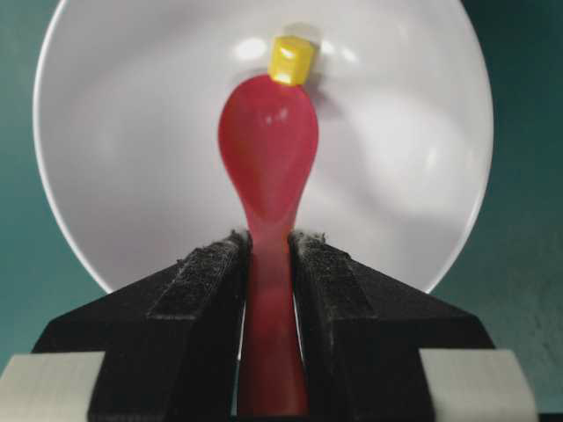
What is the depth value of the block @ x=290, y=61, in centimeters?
approximately 20.3cm
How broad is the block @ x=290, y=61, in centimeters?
approximately 1.6cm
